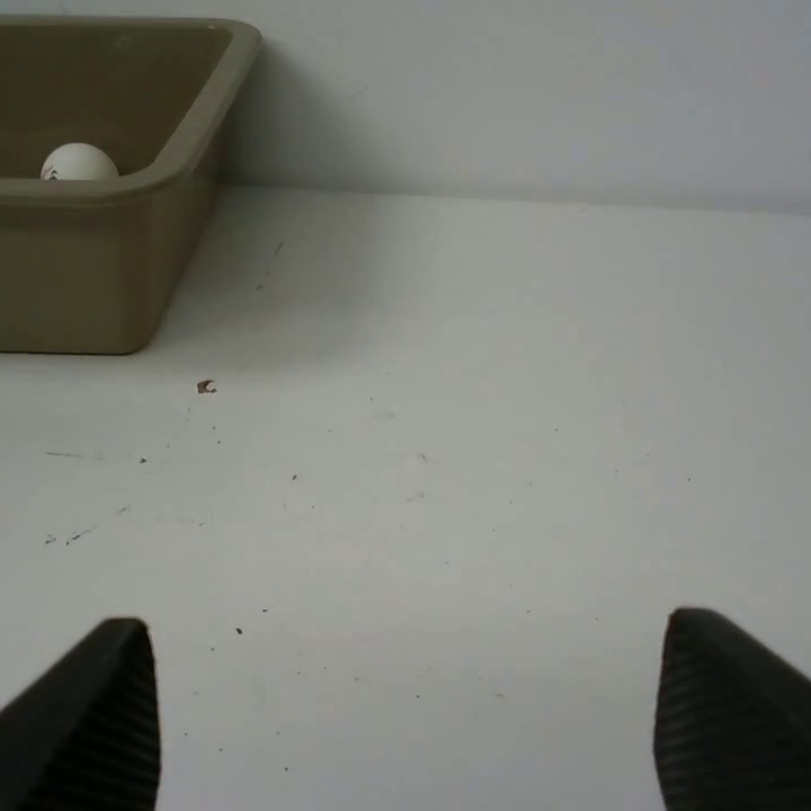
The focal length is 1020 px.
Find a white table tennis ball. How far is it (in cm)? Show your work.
Position in the image: (79, 161)
Edges: (44, 161), (113, 161)
Size in pixels = 113 - 44 = 69 px
Real size: about 3.5 cm
Depth = focal length * real size / size in pixels = 1020 * 3.5 / 69 = 51.7 cm
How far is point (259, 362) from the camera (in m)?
0.445
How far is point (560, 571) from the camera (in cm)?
33.6
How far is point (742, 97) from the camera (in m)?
0.529
